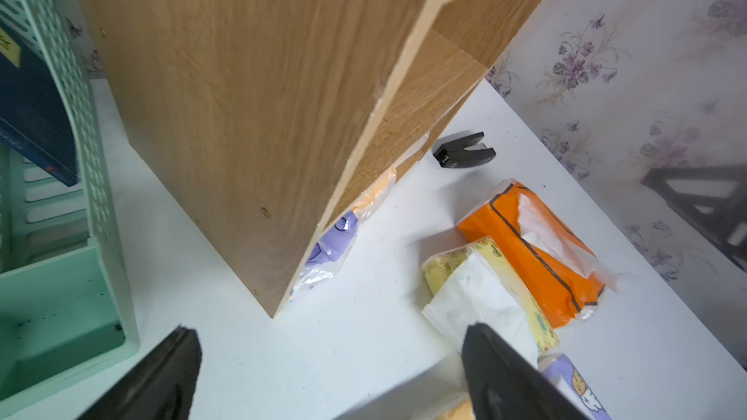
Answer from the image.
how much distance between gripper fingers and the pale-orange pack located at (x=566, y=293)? 37.4 centimeters
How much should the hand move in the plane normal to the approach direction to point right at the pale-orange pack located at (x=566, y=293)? 26.3 centimeters to the right, 19.0 centimeters down
